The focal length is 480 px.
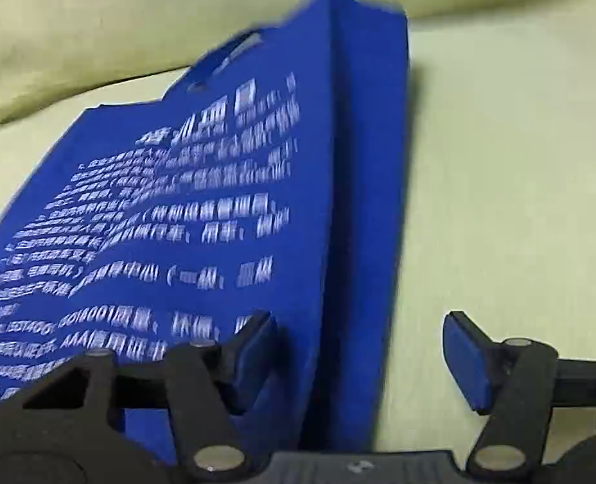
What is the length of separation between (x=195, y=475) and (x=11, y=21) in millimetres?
747

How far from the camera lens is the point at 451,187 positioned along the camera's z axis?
224 mm

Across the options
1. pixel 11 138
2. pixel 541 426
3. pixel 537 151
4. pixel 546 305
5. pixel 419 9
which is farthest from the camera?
pixel 11 138

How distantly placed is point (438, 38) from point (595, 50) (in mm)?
148

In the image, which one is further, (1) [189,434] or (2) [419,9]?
(2) [419,9]

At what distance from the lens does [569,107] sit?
0.251 m

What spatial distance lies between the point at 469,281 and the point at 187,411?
0.136 meters

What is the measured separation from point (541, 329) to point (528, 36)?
321 mm

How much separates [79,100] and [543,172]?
608mm

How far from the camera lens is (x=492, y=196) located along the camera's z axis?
0.690ft

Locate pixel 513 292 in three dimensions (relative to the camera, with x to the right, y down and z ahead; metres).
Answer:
(0.081, 0.020, 0.166)

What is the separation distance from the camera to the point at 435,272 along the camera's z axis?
7.39 inches

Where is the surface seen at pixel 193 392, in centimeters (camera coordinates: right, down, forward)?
(-1.9, 2.6, 7.9)

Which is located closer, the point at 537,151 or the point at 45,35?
the point at 537,151

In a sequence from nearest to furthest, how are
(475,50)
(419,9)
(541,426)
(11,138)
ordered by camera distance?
1. (541,426)
2. (475,50)
3. (419,9)
4. (11,138)

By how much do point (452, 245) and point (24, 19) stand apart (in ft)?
2.216

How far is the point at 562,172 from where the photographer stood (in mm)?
208

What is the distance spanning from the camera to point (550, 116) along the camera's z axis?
249 mm

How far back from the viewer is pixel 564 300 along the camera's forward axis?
155 mm

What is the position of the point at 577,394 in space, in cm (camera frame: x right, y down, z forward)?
(5.0, 2.9, 7.3)

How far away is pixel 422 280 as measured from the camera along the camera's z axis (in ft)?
0.612

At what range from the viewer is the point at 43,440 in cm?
6.0

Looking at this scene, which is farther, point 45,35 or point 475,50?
point 45,35
